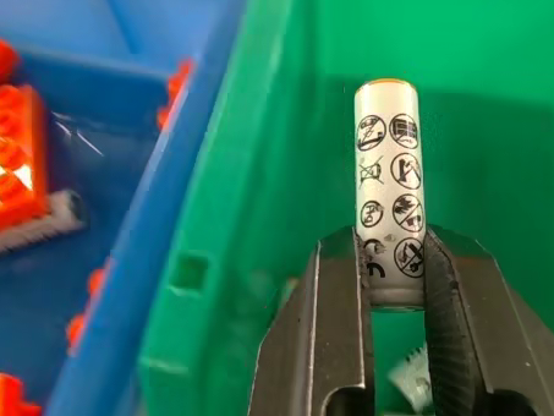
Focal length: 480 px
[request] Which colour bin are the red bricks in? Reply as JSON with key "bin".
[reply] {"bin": "blue"}
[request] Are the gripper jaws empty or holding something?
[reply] holding something
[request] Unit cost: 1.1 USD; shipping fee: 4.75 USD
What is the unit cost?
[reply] 1.1 USD
[request] Grasp planning: width of the whitish battery located at (389, 192)?
[reply] approx. 0.5 inches
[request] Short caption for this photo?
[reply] Gripper holding a white battery over a green bin
